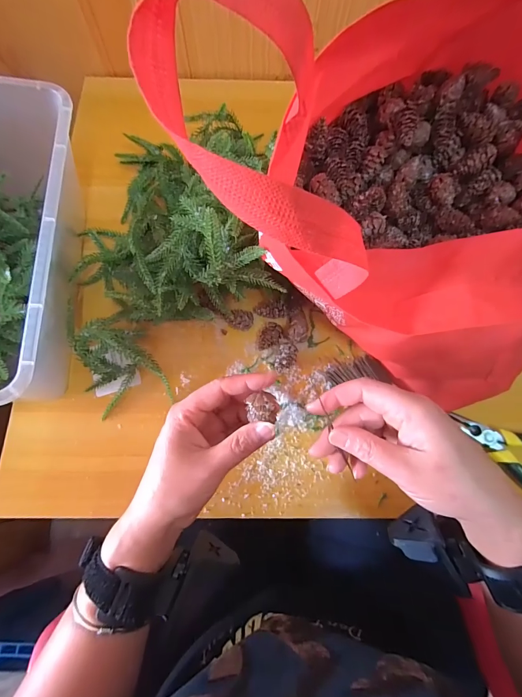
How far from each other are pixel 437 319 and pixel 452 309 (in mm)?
13

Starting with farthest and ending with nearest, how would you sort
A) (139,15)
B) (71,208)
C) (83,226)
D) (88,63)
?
(88,63) > (83,226) > (71,208) > (139,15)

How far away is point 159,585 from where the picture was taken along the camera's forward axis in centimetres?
24.4

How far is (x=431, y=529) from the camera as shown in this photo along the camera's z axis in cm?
24.7

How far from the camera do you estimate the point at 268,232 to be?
0.147m

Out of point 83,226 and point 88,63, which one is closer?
point 83,226

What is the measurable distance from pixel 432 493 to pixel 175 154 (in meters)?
0.453

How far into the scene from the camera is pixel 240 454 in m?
0.230

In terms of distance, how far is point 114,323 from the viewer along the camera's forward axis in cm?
36.5

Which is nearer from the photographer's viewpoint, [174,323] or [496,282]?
[496,282]

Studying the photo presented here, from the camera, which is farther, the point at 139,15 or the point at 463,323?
the point at 463,323

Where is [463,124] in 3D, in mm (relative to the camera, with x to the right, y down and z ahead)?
(201, -222, 337)

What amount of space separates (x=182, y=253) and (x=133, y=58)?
8.18 inches

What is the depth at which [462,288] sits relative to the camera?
0.245 m

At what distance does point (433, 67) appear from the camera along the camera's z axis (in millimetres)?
341

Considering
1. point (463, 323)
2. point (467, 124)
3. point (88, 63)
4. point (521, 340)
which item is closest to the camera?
point (463, 323)

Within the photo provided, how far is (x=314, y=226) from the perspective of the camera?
14.8 cm

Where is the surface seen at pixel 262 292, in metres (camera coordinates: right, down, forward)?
(0.002, -0.067, 0.407)

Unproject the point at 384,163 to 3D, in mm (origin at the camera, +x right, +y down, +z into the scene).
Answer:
(129, -193, 356)

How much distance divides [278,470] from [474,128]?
0.391 metres

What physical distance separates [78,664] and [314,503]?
0.216m

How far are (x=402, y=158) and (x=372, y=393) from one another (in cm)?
27.8

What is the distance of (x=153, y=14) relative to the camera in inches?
5.00
